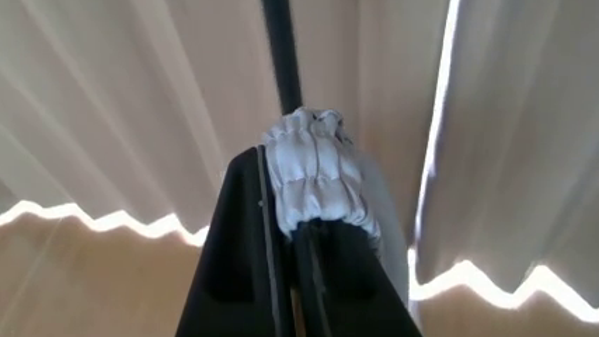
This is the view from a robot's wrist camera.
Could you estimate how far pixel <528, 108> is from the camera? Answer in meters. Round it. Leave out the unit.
0.70
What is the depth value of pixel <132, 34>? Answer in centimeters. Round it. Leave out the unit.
76
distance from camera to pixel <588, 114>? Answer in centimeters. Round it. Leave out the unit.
68
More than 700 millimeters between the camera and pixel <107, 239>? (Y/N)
Y
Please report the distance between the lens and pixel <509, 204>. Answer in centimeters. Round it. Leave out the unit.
89
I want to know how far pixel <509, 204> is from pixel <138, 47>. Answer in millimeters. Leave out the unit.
732
